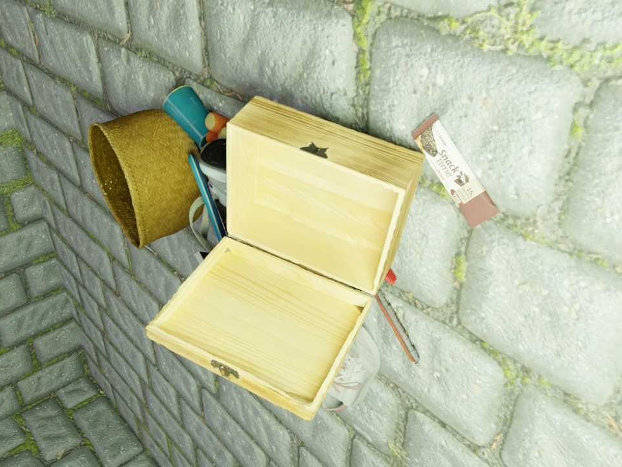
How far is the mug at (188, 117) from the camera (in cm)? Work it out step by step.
Opposite edges: (164, 100), (205, 143)
True size ≈ 12.6 cm
Size in the image = √((205 - 164)² + (143 - 100)²) = 59 px
Focal length ≈ 590 px
Distance = focal length · true size / size in the image = 590 · 12.6 / 59 = 126.0 cm
